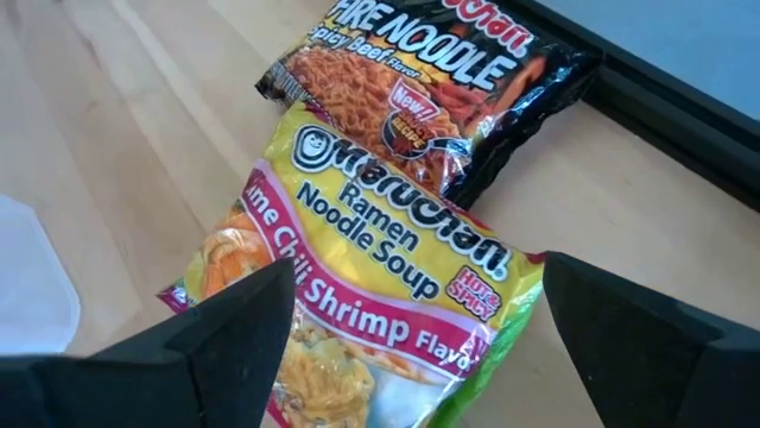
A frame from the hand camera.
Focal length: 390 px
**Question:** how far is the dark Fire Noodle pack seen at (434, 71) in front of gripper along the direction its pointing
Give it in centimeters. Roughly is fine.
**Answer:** 10 cm or so.

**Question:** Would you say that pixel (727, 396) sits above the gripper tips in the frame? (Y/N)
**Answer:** N.

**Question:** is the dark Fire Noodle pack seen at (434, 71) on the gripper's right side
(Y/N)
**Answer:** Y

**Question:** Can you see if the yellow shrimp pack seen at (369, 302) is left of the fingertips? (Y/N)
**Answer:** Y

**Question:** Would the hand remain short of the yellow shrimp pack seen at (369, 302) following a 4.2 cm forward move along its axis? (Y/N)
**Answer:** N

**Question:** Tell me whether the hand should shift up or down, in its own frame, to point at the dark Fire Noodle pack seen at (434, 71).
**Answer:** It's up.

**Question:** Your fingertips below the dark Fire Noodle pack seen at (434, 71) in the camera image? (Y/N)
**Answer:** Y.

